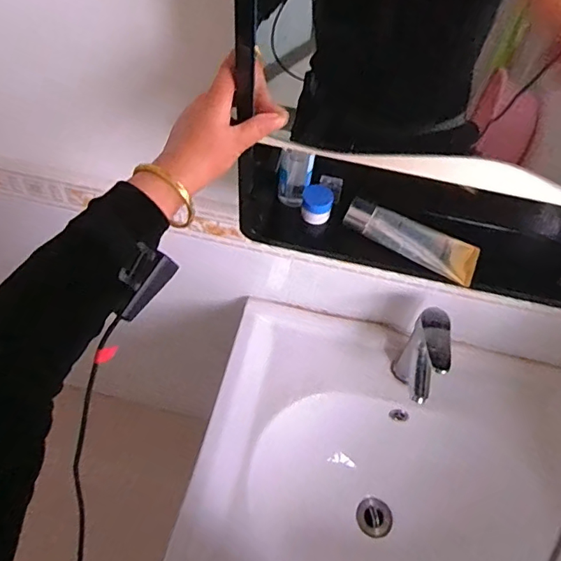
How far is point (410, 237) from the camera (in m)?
0.564
